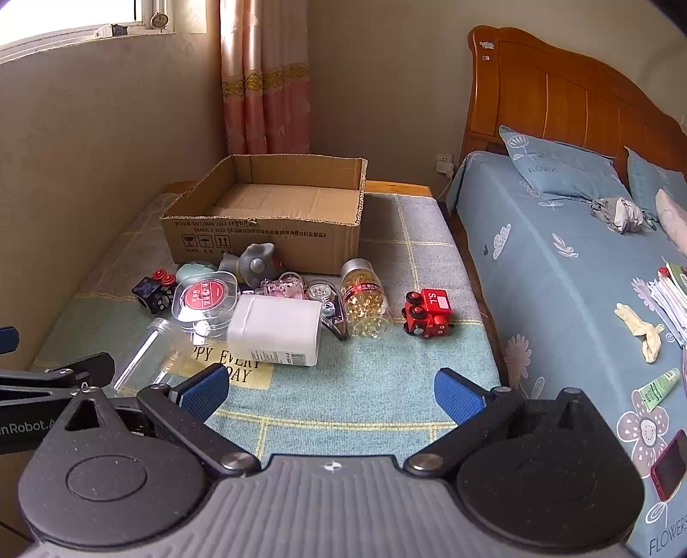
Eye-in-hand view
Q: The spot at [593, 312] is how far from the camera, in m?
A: It's roughly 0.502 m from the lens.
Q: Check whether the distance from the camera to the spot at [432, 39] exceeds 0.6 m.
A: yes
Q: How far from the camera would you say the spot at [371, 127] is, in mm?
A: The depth is 1369 mm.
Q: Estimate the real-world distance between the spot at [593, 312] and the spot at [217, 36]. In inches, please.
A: Just about 46.4 in.
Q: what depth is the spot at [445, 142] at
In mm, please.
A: 1376 mm from the camera.
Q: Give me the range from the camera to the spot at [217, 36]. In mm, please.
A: Approximately 646 mm.
